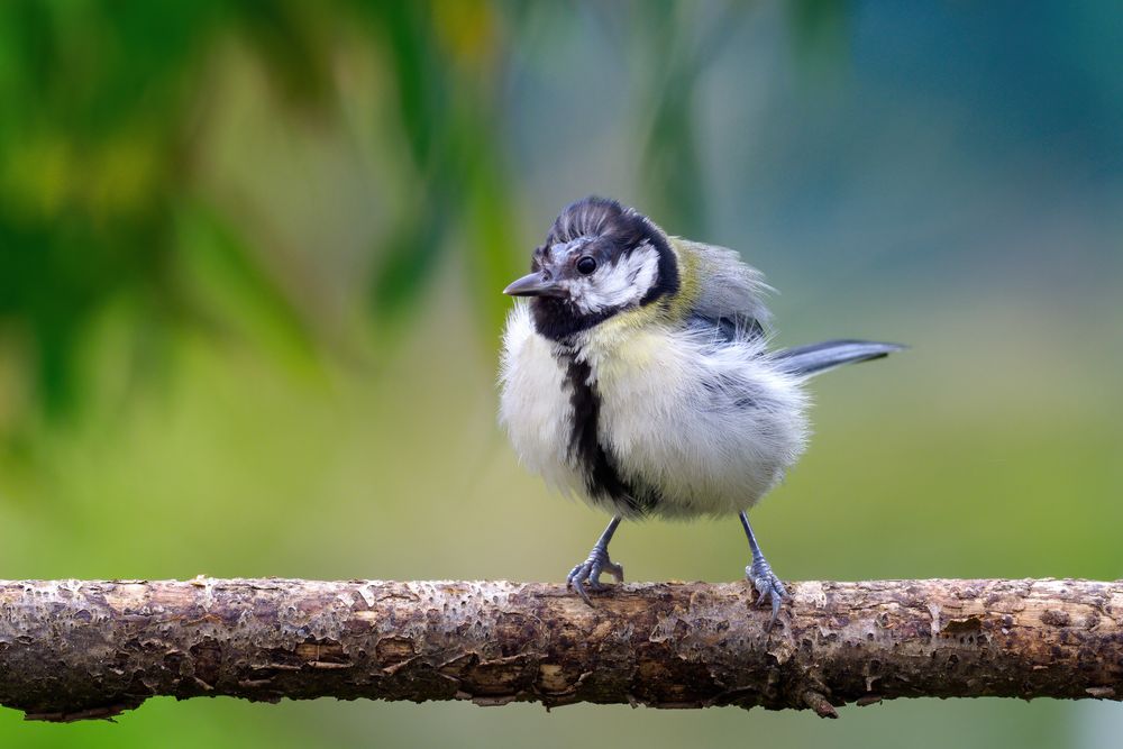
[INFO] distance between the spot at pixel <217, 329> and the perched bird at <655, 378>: 9.9 centimeters
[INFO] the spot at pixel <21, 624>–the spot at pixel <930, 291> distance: 23.6 centimeters
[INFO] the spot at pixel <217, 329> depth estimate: 33.8 centimeters
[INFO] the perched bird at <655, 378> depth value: 28.9 centimeters
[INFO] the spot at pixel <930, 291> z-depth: 41.2 centimeters
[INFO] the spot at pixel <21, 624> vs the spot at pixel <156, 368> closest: The spot at pixel <21, 624>
